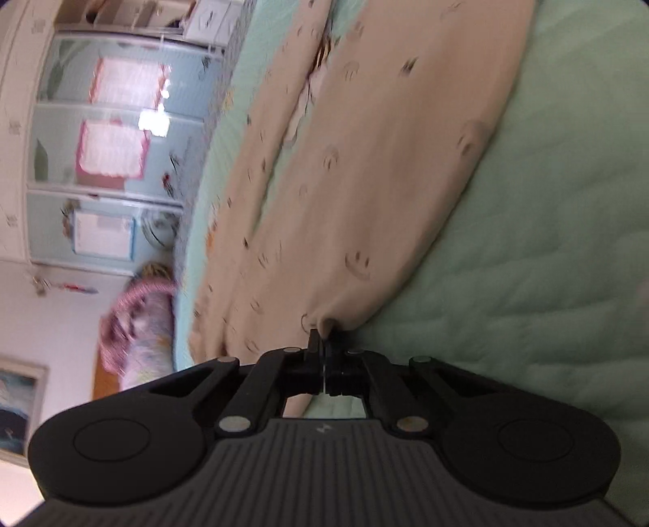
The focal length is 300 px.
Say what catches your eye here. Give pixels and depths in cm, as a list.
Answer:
- pink patterned pillow [138,324]: 119.4 cm

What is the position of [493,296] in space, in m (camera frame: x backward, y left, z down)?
(-0.104, -0.064, 0.012)

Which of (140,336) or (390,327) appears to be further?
(140,336)

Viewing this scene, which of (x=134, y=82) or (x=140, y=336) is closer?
(x=140, y=336)

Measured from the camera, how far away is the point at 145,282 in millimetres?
1351

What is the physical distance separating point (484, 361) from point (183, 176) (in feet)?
8.31

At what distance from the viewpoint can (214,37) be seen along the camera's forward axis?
1.66m

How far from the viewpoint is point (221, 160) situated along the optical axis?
657 millimetres

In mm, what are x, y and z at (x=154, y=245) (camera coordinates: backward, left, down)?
(-2364, 1523, -183)

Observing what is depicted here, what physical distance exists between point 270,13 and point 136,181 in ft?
6.67

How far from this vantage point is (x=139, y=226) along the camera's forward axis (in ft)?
7.26

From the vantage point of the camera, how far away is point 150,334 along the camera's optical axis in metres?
1.18

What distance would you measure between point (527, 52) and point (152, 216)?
2.67 metres

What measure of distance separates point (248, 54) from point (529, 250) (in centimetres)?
84.0

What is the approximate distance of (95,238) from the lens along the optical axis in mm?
2063

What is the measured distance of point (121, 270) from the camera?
7.620ft

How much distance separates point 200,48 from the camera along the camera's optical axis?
1.70 meters

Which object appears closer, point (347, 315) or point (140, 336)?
point (347, 315)
